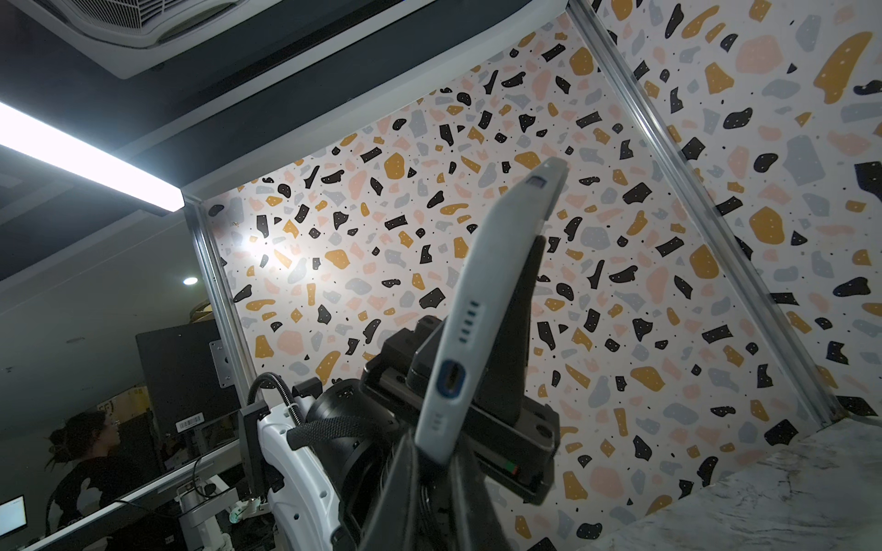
> What side-to-side motion aligns the claw with the charging port at (451,375)? Report lengths in millimeters. No need to be exact.
right by 3
> Which way in the onboard image, up or down, gets the tool pointing at the charging port at (451,375)?
up
